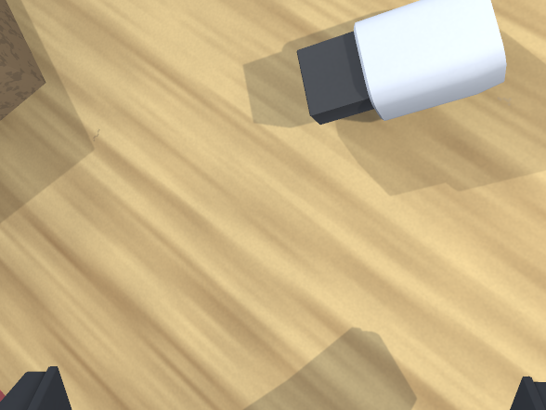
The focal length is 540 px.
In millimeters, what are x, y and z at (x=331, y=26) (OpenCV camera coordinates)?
(15, -46, 138)

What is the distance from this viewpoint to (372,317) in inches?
4.92

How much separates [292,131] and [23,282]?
92 mm

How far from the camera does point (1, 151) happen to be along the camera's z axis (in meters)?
0.173

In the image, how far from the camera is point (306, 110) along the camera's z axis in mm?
137

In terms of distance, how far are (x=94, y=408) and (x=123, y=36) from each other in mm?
105

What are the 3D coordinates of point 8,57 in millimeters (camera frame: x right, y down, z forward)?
(-75, -42, 159)

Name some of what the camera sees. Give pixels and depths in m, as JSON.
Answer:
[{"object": "plug", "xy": [407, 59], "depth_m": 0.110}]

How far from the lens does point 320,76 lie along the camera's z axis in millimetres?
120

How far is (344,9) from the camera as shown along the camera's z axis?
0.137 meters

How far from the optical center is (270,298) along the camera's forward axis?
0.442 feet

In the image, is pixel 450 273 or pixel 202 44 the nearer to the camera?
pixel 450 273

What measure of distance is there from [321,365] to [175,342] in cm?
4.0

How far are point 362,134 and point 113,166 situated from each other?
7.2 cm

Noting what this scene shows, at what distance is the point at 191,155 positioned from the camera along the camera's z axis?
14.8 cm

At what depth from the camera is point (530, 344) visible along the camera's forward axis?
11.2 cm
